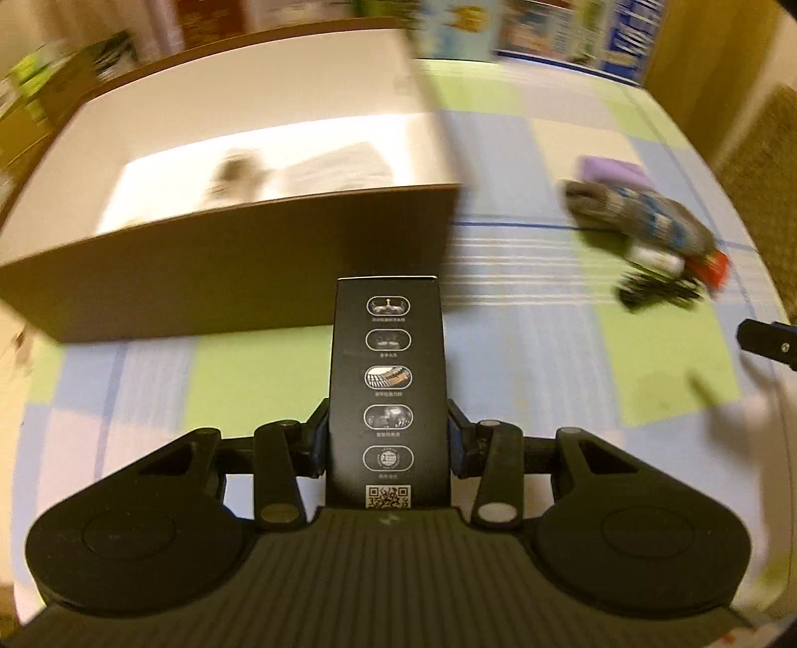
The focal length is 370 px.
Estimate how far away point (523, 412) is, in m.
0.216
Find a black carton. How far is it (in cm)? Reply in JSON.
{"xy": [387, 389], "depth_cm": 13.1}
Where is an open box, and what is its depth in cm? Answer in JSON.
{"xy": [224, 279], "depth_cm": 18.4}
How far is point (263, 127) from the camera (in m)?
0.346
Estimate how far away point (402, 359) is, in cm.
13.6
